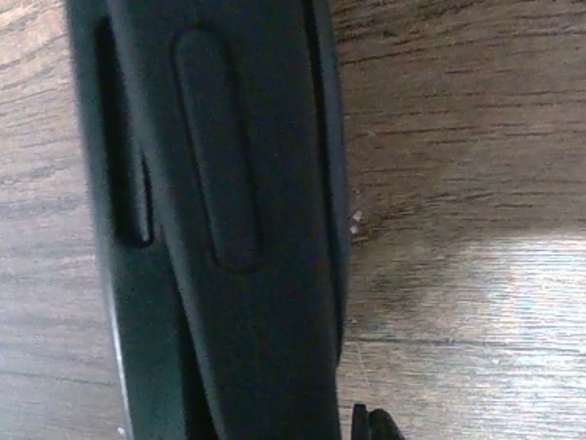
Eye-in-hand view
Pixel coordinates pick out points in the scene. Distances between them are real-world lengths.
Query: What distance is there between pixel (399, 192) and pixel (385, 61)?
Result: Looks like 2.5cm.
Query: Say the depth of pixel (493, 351).
Result: Around 12.0cm.
Query: Estimate the distance from the camera to pixel (64, 212).
Result: Approximately 16.3cm.
Query: does pixel (399, 192) sit closer to the lens than pixel (575, 92) does
Answer yes or no.
Result: No.
Query: Checking: how far is pixel (385, 61) from my camera right now?
Result: About 10.5cm.
